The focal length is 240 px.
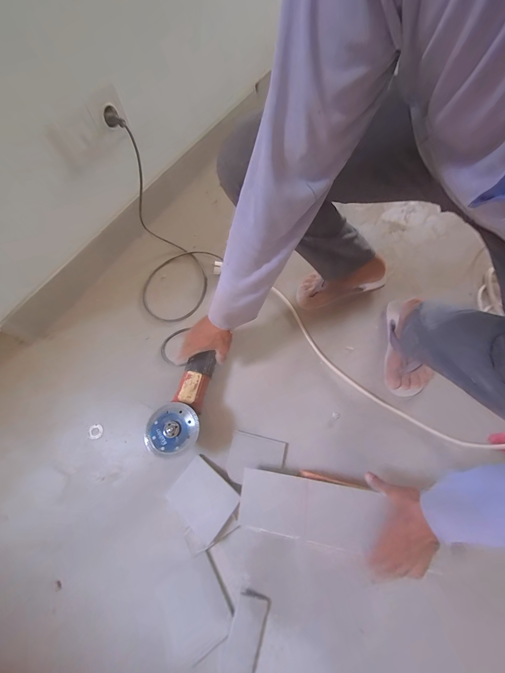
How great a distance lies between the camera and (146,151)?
0.628 m

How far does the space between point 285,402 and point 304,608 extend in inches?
14.10

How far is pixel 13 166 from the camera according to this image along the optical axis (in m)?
0.402

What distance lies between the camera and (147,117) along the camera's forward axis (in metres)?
0.540

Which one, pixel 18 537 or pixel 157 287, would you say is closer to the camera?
pixel 18 537

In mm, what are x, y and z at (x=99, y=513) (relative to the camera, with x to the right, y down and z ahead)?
(-301, 347, 475)

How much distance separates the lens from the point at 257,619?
1.353 feet

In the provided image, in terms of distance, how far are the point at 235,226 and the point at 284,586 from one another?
625 mm

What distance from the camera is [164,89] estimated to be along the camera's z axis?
0.509m

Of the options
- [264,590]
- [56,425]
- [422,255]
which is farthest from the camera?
[422,255]

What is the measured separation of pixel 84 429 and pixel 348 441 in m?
0.575

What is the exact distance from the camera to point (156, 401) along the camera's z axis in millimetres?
557

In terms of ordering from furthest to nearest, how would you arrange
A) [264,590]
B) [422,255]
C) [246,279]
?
1. [422,255]
2. [264,590]
3. [246,279]

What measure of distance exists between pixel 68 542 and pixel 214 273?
0.653 metres

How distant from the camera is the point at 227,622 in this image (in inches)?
16.17

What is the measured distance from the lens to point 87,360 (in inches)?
23.57

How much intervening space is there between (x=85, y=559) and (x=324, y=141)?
2.398ft

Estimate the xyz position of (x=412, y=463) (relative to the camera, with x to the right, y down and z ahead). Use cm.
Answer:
(34.0, 27.1, 51.5)

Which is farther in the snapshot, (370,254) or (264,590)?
(370,254)

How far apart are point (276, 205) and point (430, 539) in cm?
50.0

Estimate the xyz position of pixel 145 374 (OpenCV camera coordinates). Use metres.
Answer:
(-0.252, 0.089, 0.572)

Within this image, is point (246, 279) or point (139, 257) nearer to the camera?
point (246, 279)

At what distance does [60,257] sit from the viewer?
1.855ft
